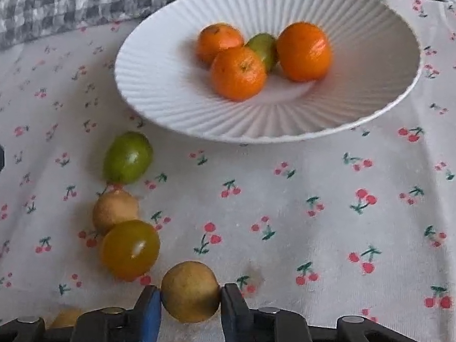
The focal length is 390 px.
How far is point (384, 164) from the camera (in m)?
0.212
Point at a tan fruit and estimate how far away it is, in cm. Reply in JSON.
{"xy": [191, 291], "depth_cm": 13.3}
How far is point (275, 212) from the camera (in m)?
0.207
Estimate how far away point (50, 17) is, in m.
0.395
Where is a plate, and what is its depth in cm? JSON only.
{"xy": [373, 14], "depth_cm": 25.2}
